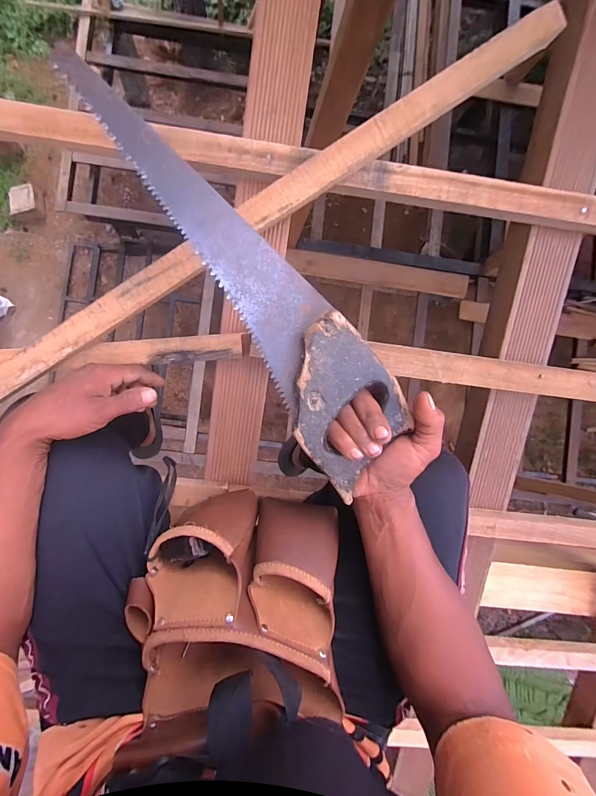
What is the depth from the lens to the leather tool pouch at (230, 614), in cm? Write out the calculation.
Opposite edges: (235, 490), (235, 745)
True size across the line of sight ≈ 27.4 cm
Size in the image = 745 - 490 = 255 px
Focal length ≈ 350 px
Depth = focal length × true size / size in the image = 350 × 27.4 / 255 = 37.6 cm
